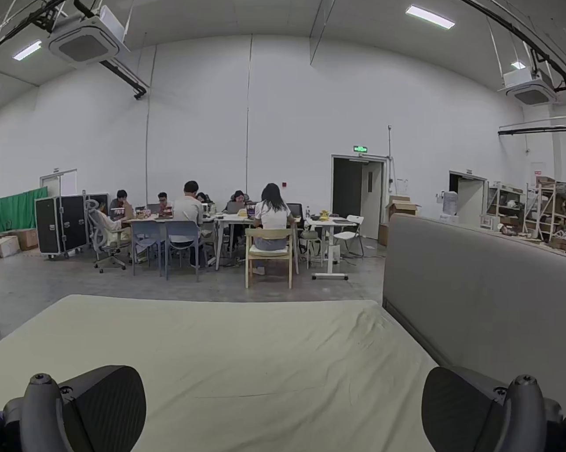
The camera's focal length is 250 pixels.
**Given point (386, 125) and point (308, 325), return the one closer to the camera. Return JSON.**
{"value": "point (308, 325)"}

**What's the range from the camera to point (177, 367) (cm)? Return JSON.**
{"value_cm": 73}

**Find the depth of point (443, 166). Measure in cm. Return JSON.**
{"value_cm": 622}

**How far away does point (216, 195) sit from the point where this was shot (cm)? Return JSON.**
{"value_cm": 583}

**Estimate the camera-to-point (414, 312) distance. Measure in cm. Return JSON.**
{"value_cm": 96}

